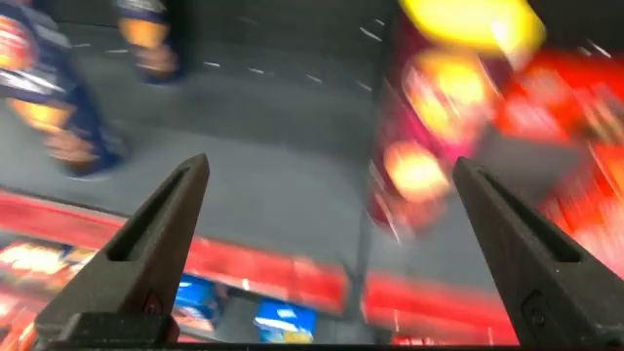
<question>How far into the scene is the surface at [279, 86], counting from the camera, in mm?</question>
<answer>472</answer>
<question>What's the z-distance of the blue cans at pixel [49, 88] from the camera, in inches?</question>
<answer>10.9</answer>
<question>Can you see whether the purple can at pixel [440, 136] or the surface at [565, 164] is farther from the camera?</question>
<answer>surface at [565, 164]</answer>
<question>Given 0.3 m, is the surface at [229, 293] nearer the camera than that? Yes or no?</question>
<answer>no</answer>
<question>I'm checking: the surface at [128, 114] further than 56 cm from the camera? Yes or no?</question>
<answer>no</answer>
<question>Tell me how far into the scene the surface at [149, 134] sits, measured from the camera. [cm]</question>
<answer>40.7</answer>
